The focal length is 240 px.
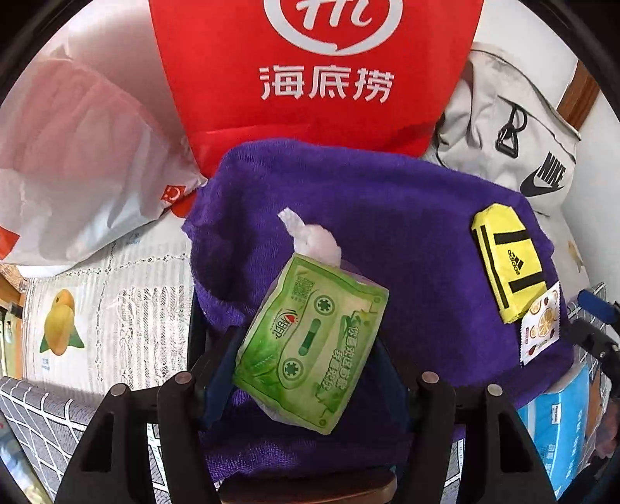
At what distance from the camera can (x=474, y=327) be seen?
15.1 centimetres

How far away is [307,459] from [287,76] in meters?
0.223

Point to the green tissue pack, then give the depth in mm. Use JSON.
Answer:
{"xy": [310, 349], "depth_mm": 100}

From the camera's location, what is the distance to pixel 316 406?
0.091 m

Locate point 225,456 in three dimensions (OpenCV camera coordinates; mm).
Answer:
(-36, 83, 77)

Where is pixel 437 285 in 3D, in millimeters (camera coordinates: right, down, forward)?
(101, 13, 163)

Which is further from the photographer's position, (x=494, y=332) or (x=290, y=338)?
(x=494, y=332)

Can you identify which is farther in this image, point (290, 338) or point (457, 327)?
point (457, 327)

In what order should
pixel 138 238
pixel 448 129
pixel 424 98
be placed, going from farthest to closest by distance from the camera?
pixel 448 129 → pixel 138 238 → pixel 424 98

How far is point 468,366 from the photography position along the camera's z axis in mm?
137

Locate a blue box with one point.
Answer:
[558,422]

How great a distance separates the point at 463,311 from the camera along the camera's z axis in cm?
15.6

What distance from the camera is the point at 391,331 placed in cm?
14.7

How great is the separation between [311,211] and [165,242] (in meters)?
0.122

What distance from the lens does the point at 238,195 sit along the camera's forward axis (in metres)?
0.161

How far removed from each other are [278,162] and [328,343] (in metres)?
0.140

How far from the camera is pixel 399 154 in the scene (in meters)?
0.197

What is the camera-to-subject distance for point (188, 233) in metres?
0.127

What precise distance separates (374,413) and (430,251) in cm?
13.0

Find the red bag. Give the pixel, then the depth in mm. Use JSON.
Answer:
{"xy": [317, 77], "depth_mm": 124}

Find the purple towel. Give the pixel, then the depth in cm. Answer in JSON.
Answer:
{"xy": [386, 232], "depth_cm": 17.8}
